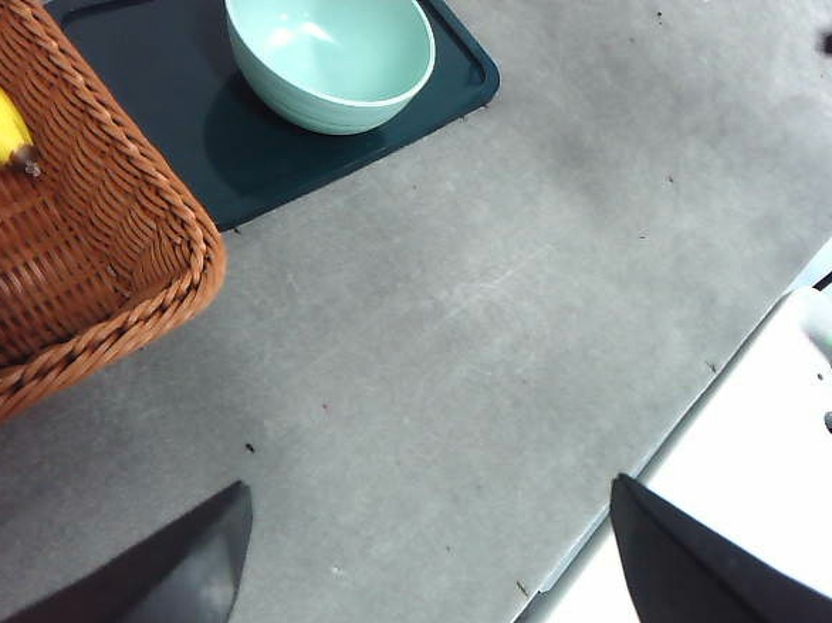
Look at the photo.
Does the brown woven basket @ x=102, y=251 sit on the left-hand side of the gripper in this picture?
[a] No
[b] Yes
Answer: [b]
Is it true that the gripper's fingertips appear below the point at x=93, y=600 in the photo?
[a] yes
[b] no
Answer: [b]
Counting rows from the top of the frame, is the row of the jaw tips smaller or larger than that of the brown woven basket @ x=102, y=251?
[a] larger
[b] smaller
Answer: [a]
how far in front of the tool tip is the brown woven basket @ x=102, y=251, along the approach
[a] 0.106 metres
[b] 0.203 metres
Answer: [b]
